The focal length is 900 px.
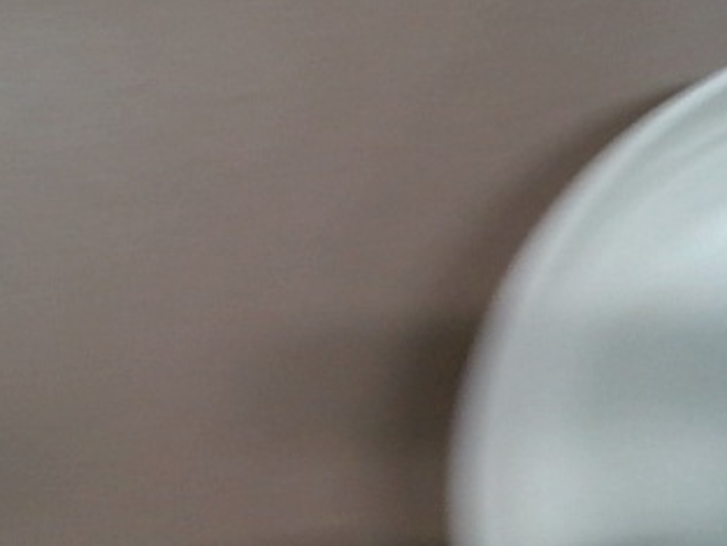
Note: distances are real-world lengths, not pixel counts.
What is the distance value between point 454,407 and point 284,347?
44mm

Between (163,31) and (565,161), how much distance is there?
100mm

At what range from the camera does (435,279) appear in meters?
0.22

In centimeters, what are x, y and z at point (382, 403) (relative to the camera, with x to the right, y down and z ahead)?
(0.4, 3.2, 22.0)

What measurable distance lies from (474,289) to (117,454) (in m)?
0.10

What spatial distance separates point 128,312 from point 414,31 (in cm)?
9.6

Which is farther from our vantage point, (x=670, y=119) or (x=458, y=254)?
(x=458, y=254)

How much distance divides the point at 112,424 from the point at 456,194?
0.332 ft

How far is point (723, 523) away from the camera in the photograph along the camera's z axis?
0.22m

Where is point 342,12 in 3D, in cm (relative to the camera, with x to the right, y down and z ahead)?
(-0.5, -6.1, 21.6)

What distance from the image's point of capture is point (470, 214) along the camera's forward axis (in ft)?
0.72

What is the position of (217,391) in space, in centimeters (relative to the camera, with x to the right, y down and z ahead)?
(-3.6, 2.9, 21.9)

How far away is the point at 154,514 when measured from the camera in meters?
0.22

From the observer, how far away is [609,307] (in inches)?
8.38

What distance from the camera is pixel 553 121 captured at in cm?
21.8

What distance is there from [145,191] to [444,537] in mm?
113

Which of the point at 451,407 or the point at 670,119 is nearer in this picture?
the point at 670,119

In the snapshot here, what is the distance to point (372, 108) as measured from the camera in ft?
0.71

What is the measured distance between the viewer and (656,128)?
0.20 m

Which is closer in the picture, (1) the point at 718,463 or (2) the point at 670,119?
(2) the point at 670,119

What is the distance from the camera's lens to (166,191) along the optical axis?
0.22 metres
